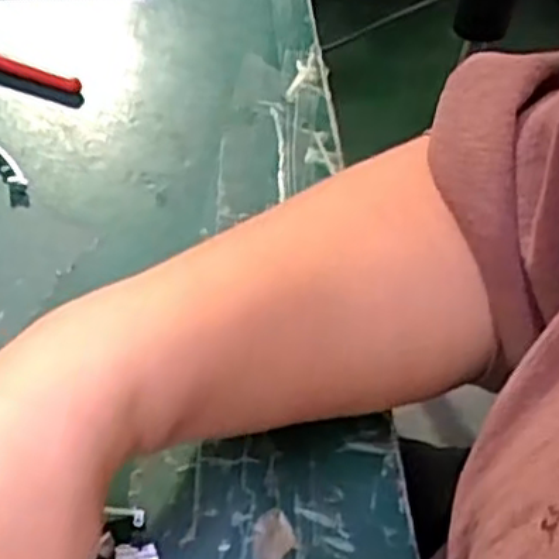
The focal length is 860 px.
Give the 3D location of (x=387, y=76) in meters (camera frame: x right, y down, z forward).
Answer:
(0.202, -0.379, 1.594)

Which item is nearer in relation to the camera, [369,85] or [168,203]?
[168,203]

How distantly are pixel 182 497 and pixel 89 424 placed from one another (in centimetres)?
8.7

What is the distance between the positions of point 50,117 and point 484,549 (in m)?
0.291

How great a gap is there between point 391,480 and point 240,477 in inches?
2.12

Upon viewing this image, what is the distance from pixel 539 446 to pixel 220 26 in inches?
12.99

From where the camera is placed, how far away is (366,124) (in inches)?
68.09

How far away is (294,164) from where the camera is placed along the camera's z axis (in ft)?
1.364

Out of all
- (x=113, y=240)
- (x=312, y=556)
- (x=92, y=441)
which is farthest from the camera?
(x=113, y=240)

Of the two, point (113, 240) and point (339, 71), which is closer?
point (113, 240)

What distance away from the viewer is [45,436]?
0.218 m

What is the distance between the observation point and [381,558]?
11.61 inches

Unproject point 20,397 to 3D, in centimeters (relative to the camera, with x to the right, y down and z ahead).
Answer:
(-6.5, 2.9, 22.0)

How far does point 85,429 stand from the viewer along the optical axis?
0.224 meters

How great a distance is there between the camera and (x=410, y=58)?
5.059ft

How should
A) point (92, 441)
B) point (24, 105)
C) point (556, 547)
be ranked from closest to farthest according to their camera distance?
point (556, 547), point (92, 441), point (24, 105)

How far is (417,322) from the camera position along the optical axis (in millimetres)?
292

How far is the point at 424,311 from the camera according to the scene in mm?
292

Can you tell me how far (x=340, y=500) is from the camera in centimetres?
30.6

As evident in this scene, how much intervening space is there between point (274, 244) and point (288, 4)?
257 millimetres

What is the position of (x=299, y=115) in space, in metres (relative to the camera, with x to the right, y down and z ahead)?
(0.010, -0.084, 0.435)

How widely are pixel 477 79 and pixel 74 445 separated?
0.199 m

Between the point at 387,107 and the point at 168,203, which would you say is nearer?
the point at 168,203
